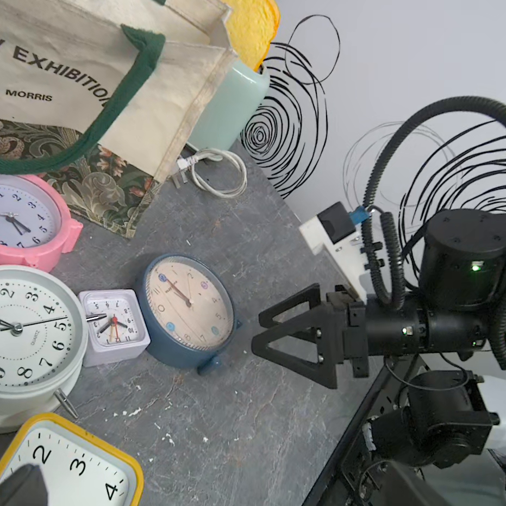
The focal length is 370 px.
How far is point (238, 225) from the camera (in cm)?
62.0
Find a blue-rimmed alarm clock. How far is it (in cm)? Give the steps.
Location: (191, 319)
Edge pixels: (137, 287), (230, 339)
Apparent size = sqrt((230 - 137)^2 + (339 - 287)^2) = 107 px
Real size: about 12.0 cm
Distance from the camera = focal length * real size / apparent size = 370 * 12.0 / 107 = 41.5 cm
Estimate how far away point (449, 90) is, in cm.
61.8
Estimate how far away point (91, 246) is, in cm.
41.7
